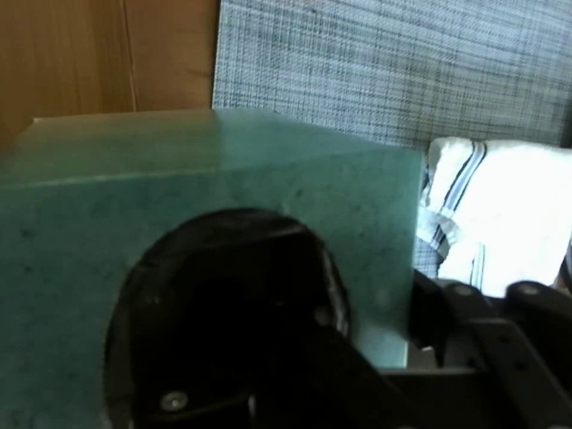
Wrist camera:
If you measured straight from pixel (450, 260) to pixel (344, 267) with a ruler, what would you get? A rough figure will do.
Answer: 0.34 meters.
How far apart are pixel (71, 25) and pixel (411, 381) in real space, point to point? A rough figure will do.
Answer: 0.27 meters.
Find the distance between pixel (362, 333) and the camera. A rough figure will do.
Answer: 0.10 meters.
